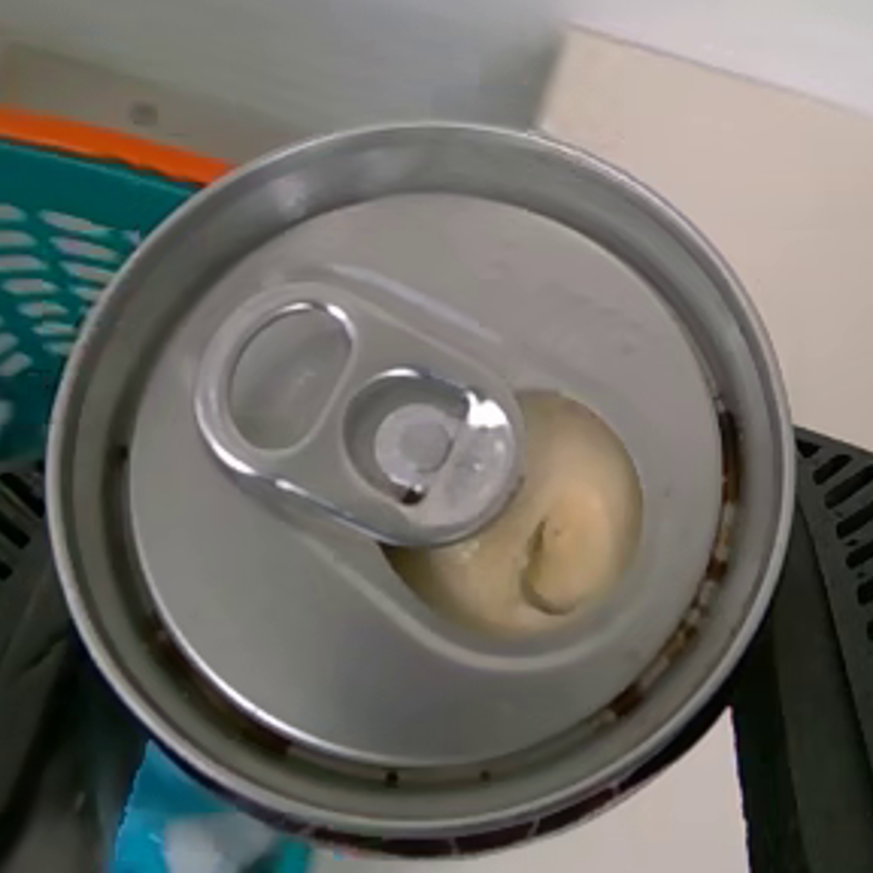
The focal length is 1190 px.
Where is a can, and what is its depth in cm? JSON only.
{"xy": [422, 459], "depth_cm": 9.9}
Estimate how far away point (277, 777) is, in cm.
9.4
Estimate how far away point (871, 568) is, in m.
0.099
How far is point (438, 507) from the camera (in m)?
0.098
